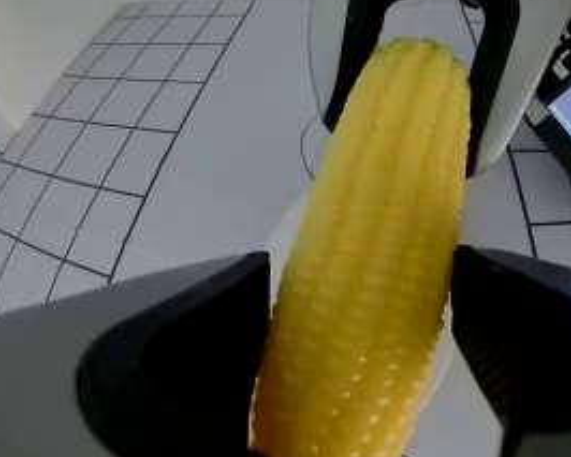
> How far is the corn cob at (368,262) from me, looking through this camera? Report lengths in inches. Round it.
3 in
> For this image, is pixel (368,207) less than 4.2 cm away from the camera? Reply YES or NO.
NO
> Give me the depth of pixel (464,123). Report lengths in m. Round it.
0.09 m
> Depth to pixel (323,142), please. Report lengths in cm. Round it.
27 cm
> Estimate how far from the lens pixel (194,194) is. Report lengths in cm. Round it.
27 cm
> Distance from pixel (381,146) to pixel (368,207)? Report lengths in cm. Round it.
2 cm
